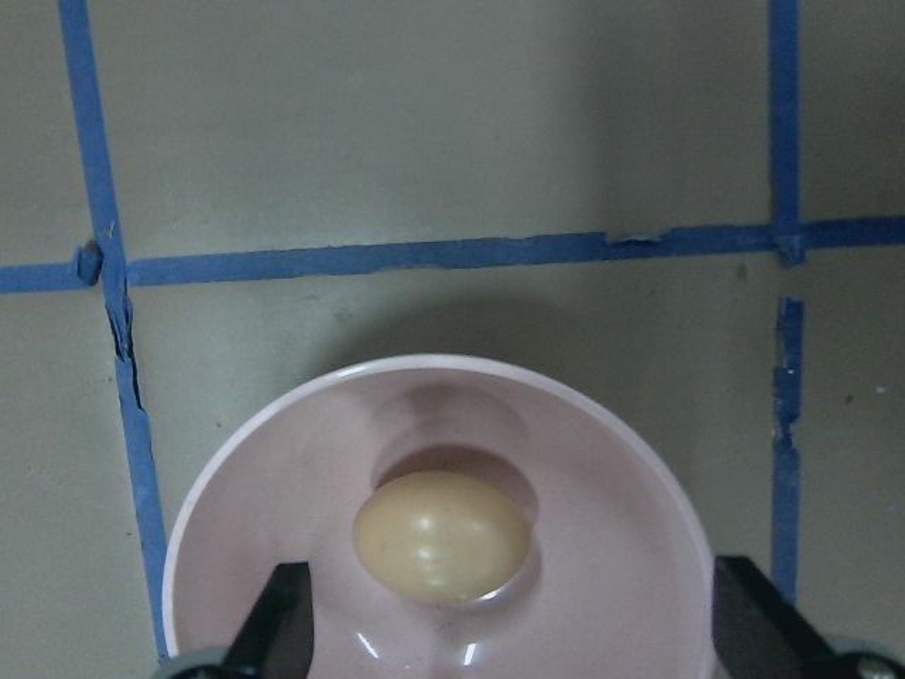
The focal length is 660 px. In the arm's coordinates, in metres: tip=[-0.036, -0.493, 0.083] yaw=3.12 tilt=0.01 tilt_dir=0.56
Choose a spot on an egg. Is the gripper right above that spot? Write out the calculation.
Egg: pixel (440, 538)
Going straight down, the gripper lands at: (497, 503)
Error right in the image ≈ -0.018 m
Error up in the image ≈ -0.008 m
Image right, in the arm's axes = (cos(yaw), sin(yaw)) = (cos(3.12), sin(3.12)) = (-1.000, 0.022)
Image up, in the arm's axes = (-sin(yaw), cos(yaw)) = (-0.022, -1.000)
Move = error right * image right + error up * image up = -0.018 * (-1.000, 0.022) + (-0.008) * (-0.022, -1.000) = (0.018, 0.008) m
New position = tip + move = (-0.036, -0.493) + (0.018, 0.008) = (-0.018, -0.485) m
Length of the move = sqrt(0.018^2 + 0.008^2) = 0.01970 m
Lined up (within 0.02 m)? 0.01970 < 0.02, so yes
